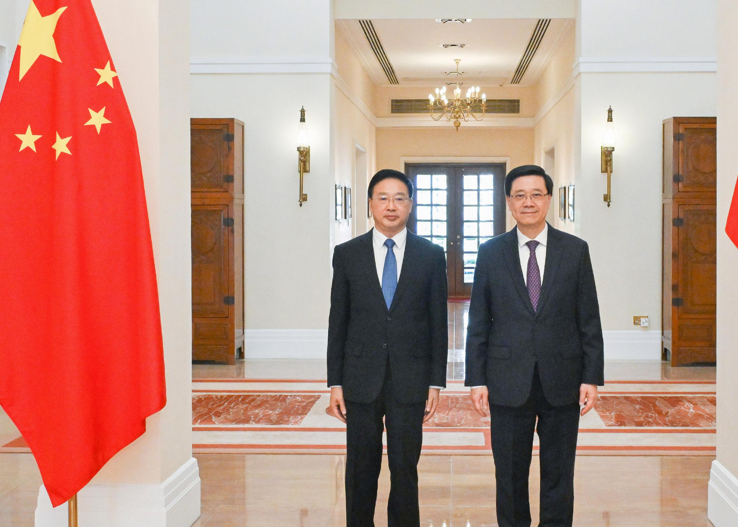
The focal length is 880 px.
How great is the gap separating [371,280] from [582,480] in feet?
7.48

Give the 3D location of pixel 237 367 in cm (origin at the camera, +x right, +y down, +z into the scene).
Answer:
(-131, 105, 907)

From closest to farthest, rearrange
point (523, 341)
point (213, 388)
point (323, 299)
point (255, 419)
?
point (523, 341)
point (255, 419)
point (213, 388)
point (323, 299)

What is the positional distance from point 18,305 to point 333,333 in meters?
1.22

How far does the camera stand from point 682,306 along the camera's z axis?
8.77 meters

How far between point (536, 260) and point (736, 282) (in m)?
1.07

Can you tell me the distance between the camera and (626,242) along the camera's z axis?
363 inches

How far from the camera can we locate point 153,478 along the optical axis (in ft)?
13.3

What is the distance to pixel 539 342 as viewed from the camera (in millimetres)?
3440

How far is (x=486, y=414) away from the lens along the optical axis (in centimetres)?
360

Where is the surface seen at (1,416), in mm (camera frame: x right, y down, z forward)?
(-2731, 1137, 6856)

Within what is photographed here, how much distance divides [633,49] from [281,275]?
4486mm

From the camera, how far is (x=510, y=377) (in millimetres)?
3444

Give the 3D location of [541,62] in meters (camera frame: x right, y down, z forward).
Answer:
(2.73, -3.18, 13.65)

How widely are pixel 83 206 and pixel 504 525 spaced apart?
2.12 m

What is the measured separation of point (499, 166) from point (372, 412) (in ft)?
44.7

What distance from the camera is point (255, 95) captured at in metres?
9.52

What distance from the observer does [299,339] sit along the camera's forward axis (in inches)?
378

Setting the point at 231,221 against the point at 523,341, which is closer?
the point at 523,341

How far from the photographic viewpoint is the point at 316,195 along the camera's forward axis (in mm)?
9483

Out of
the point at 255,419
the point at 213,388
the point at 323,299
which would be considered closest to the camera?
the point at 255,419

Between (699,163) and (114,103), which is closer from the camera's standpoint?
(114,103)

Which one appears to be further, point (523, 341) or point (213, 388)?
point (213, 388)
